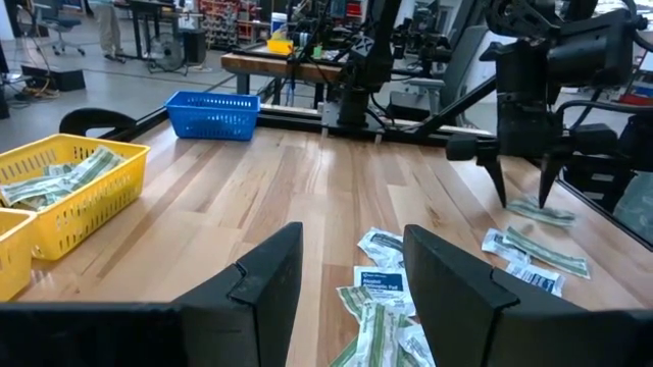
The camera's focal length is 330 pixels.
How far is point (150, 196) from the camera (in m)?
0.40
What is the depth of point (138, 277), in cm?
27.7
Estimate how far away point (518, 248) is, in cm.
37.5
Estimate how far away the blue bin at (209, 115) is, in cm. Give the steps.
Real size ≈ 14.0 cm
Opposite edges: (169, 113), (255, 118)
Size in the image = √((255 − 169)² + (118 − 113)²) = 86 px
Depth = focal length × real size ÷ size in the image = 330 × 14.0 ÷ 86 = 53.7 cm
